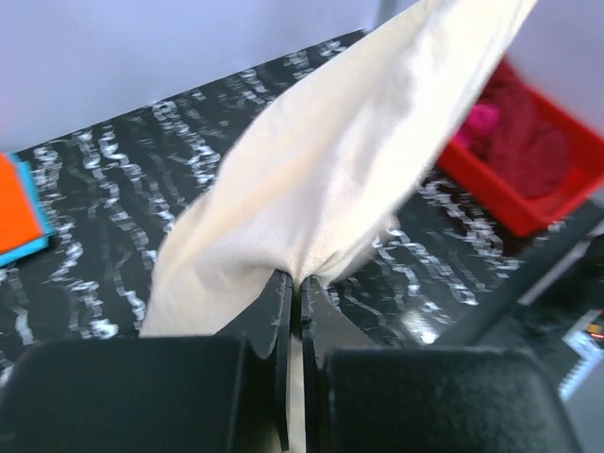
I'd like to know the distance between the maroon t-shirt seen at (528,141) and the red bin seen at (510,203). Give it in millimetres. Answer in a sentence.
The distance from the maroon t-shirt seen at (528,141) to the red bin seen at (510,203) is 172 mm.
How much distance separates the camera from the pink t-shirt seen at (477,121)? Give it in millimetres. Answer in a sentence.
In camera coordinates, the pink t-shirt seen at (477,121) has a depth of 724 mm.
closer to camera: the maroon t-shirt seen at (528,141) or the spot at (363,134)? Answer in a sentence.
Weighing the maroon t-shirt seen at (528,141) against the spot at (363,134) for camera distance, the nearer is the spot at (363,134).
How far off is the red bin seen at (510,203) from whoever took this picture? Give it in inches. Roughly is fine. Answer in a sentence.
Seen from the camera, the red bin seen at (510,203) lies at a depth of 25 in.
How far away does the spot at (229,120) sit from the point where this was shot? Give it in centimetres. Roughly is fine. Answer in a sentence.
The spot at (229,120) lies at roughly 77 cm from the camera.
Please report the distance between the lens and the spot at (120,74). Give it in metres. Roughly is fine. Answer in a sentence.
From where the picture was taken, the spot at (120,74) is about 0.69 m away.
